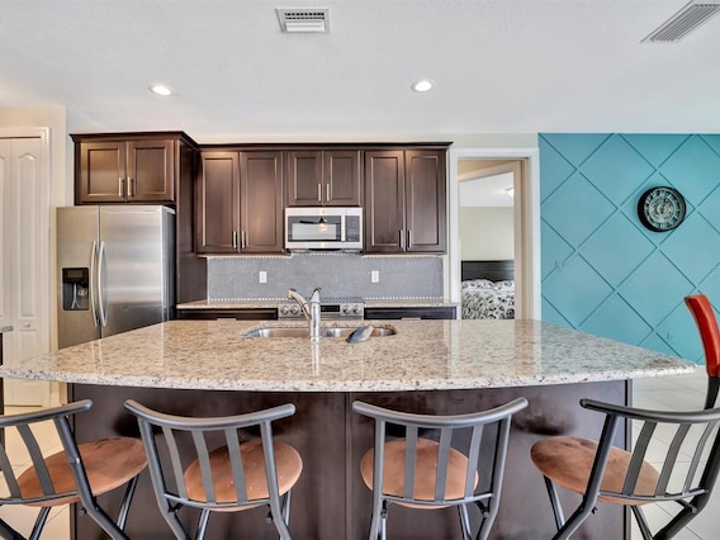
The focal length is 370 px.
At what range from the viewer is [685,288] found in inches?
160

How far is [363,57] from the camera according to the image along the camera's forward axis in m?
2.44

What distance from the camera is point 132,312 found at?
9.95 ft

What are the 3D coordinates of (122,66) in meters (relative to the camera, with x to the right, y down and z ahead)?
(-1.64, -1.40, 2.51)

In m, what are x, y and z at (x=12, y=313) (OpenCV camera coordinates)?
(-3.01, 0.38, 3.13)

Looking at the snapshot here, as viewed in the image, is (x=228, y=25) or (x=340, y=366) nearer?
(x=340, y=366)

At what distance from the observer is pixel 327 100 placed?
10.1ft

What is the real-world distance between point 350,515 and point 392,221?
107 inches

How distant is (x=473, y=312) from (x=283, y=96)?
4162 mm

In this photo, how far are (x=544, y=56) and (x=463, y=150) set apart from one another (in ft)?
4.70

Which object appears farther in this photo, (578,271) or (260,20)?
(578,271)

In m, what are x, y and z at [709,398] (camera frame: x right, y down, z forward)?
(2.58, 0.95, 2.79)

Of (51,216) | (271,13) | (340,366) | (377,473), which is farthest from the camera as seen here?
(51,216)

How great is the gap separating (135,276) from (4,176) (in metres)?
1.50

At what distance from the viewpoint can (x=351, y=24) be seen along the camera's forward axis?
2.12m

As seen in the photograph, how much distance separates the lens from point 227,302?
373 cm

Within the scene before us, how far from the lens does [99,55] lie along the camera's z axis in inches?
93.2

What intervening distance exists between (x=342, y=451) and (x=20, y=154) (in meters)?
3.80

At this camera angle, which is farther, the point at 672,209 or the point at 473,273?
the point at 473,273

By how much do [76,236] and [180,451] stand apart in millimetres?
2558

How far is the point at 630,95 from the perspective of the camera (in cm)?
311

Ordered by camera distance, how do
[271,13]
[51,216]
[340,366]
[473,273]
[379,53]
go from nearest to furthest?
[340,366]
[271,13]
[379,53]
[51,216]
[473,273]

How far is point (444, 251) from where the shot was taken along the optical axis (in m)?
3.68
